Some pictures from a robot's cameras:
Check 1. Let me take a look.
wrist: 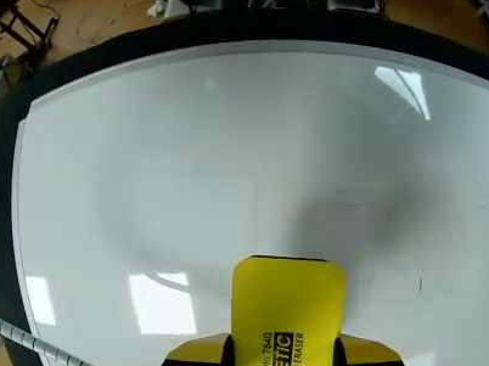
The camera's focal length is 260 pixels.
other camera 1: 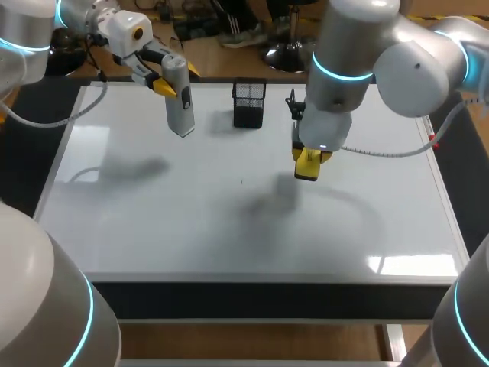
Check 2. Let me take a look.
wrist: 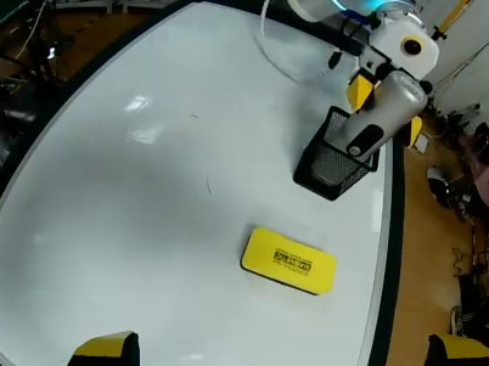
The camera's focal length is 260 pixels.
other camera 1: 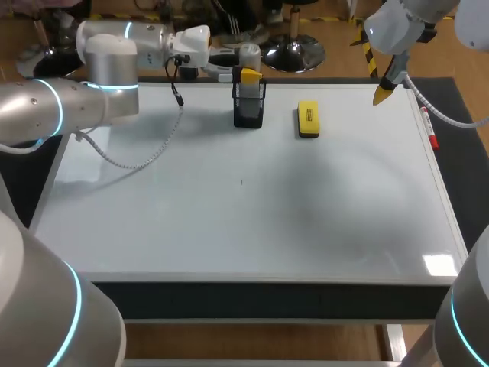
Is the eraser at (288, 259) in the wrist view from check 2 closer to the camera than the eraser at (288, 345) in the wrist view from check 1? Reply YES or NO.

NO

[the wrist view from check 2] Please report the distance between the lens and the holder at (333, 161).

29.1 cm

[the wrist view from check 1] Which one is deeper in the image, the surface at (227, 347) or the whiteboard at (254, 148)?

the whiteboard at (254, 148)

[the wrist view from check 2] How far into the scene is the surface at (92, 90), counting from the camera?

38.2 cm

